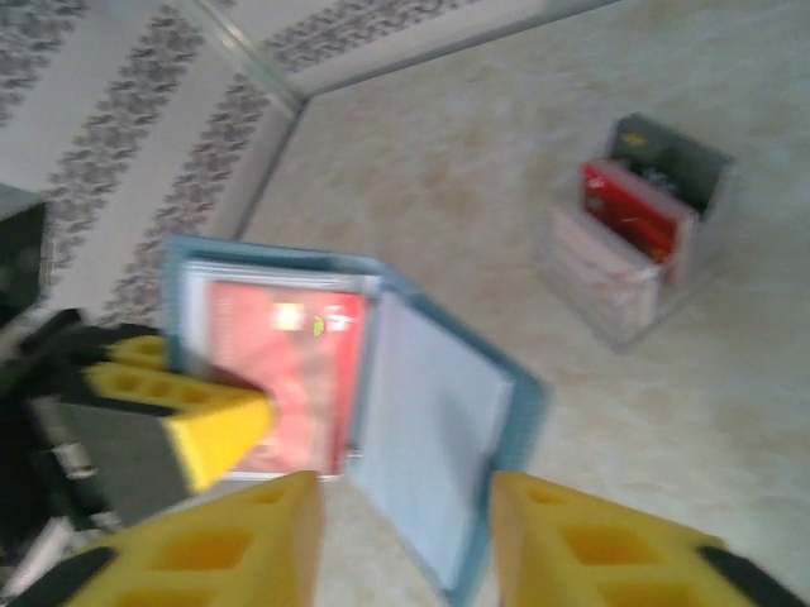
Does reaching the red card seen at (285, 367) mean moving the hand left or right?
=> Left
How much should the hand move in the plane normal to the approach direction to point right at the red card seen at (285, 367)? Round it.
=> 5 cm left and 3 cm down
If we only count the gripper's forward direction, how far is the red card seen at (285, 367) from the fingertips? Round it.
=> Roughly 9 cm
